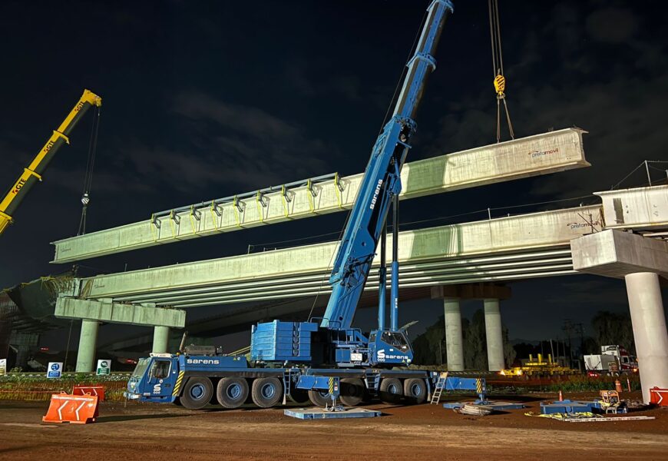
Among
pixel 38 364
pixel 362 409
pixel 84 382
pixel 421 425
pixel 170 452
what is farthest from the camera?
pixel 38 364

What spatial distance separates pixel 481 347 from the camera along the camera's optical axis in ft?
206

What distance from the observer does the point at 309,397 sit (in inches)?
750

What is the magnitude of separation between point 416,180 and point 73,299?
114 ft

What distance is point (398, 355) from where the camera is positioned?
795 inches

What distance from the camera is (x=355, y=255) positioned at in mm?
19875

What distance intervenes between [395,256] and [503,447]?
11.9 metres

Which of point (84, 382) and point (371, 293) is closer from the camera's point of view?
point (84, 382)

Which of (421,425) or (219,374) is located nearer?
(421,425)

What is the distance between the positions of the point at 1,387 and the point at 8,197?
74.3ft

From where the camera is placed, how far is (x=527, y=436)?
12273 mm

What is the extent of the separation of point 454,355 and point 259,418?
29.7 meters

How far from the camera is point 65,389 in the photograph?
26.4 metres

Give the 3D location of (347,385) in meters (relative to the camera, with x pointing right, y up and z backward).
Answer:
(0.53, -6.07, -19.22)

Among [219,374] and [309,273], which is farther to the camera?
[309,273]

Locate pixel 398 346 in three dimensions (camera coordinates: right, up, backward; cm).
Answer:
(267, -484, -2036)

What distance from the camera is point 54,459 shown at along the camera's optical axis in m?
8.85

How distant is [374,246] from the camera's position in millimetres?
20484

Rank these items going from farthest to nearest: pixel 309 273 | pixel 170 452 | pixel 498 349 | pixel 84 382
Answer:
1. pixel 498 349
2. pixel 309 273
3. pixel 84 382
4. pixel 170 452

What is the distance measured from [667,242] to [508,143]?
9272mm

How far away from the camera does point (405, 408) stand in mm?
19453

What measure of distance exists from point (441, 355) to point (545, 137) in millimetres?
59912

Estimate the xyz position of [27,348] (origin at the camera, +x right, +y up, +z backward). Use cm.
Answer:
(-4702, -1807, -7506)
